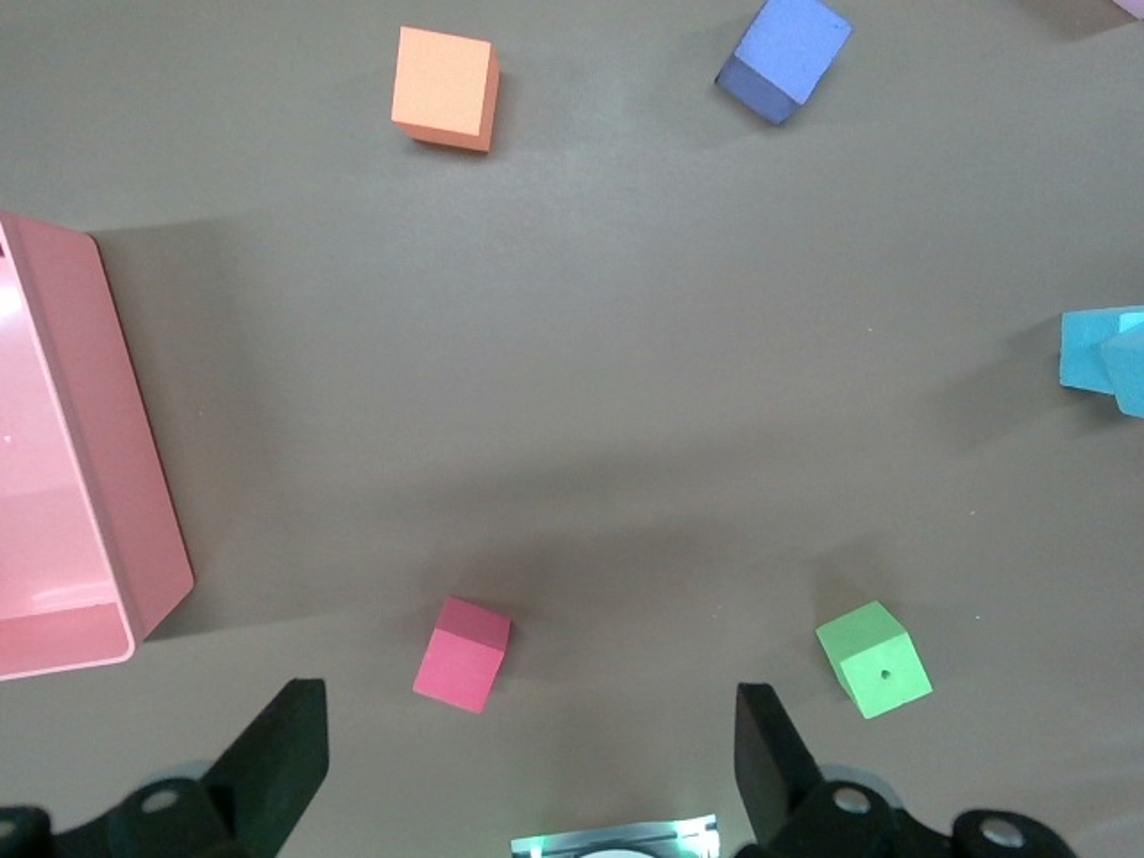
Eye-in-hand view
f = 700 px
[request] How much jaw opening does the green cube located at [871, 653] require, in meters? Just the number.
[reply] 0.064
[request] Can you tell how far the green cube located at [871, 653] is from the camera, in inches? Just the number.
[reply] 21.9
